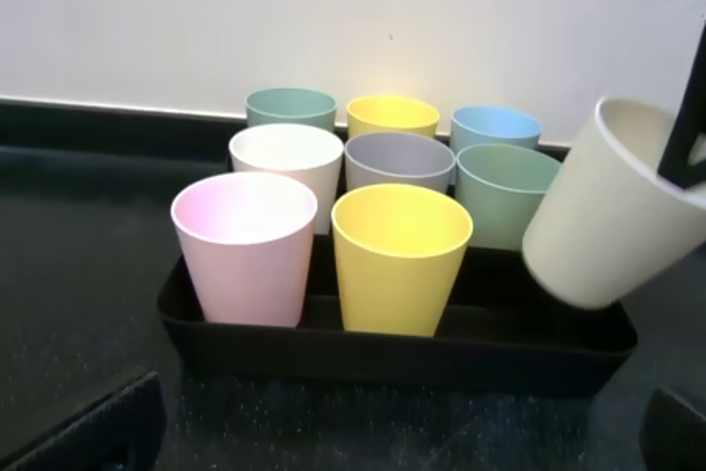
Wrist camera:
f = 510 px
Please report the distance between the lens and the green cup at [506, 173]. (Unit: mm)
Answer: 370 mm.
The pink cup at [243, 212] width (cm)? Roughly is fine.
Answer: 6 cm.
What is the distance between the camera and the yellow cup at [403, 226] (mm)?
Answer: 303 mm.
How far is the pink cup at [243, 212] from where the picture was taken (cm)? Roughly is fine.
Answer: 29 cm.
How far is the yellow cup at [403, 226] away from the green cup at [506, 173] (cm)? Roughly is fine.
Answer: 11 cm.
